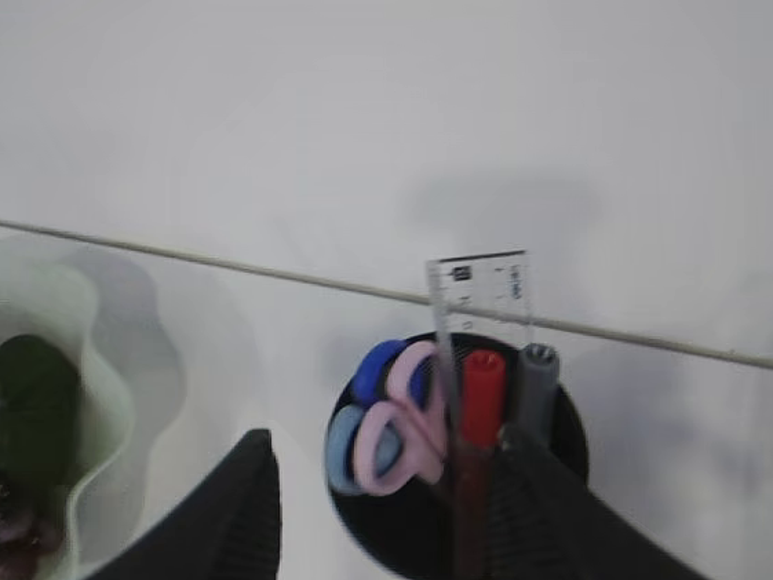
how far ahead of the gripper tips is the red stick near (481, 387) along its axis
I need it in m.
~0.076 m
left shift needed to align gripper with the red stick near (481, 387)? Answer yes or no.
no
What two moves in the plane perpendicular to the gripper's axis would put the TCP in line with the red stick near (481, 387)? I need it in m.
right by 0.032 m / down by 0.035 m
